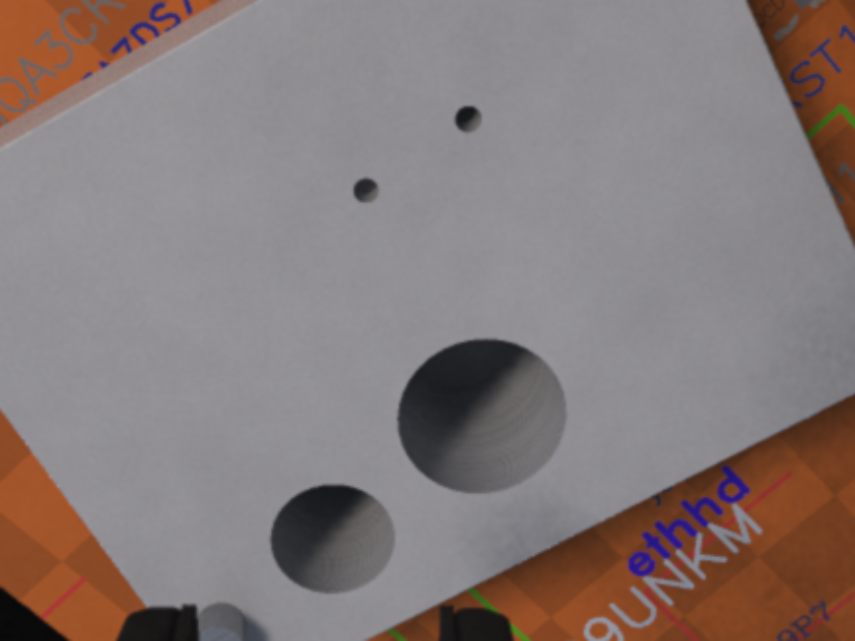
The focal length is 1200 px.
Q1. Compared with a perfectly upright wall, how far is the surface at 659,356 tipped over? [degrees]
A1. 90

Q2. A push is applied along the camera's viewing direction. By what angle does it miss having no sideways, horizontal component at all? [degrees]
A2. 21

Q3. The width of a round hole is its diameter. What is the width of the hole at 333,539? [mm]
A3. 27

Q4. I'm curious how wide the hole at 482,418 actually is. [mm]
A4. 35

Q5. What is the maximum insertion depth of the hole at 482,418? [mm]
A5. 56

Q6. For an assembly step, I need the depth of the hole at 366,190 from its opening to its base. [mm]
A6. 7

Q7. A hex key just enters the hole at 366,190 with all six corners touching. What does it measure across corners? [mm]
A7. 5

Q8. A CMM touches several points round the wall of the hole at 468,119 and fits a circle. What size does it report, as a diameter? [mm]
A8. 5

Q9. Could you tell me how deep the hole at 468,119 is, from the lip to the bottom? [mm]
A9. 10

